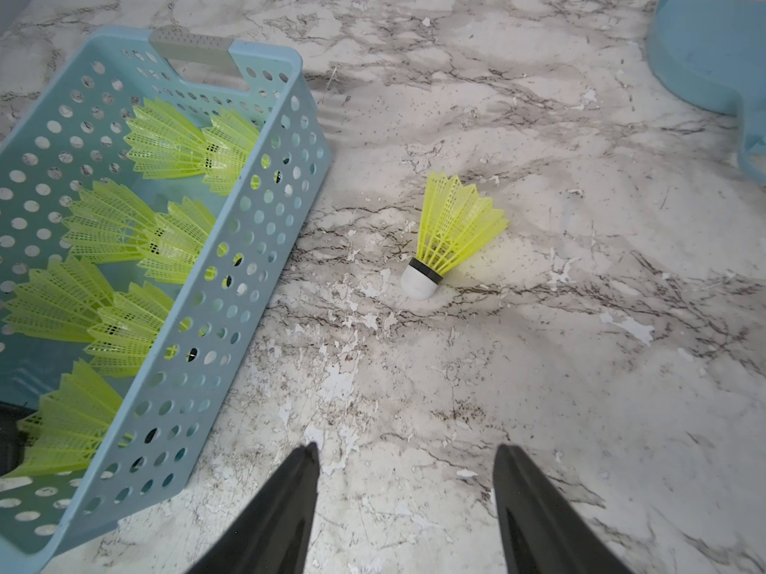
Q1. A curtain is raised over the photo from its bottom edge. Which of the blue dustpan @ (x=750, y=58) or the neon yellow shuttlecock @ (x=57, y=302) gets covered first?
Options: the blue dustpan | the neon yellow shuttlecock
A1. the neon yellow shuttlecock

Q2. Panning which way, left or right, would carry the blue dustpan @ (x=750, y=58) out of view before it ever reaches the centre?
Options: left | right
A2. left

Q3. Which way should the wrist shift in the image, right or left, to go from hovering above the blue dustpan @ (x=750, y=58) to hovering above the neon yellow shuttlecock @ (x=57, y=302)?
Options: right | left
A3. left

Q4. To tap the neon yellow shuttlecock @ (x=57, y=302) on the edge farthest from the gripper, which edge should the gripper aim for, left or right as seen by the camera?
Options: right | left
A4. left

